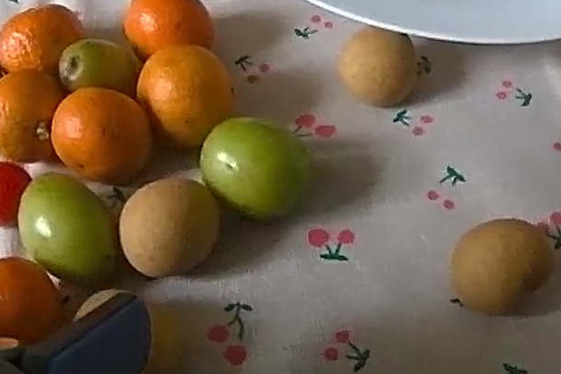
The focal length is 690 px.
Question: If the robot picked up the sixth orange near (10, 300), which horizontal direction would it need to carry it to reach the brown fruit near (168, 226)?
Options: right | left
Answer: right

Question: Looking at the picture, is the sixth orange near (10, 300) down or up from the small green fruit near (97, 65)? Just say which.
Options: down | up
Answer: down

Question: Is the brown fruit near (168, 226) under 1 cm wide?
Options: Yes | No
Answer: No

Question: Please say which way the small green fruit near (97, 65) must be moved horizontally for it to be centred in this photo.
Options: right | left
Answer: right

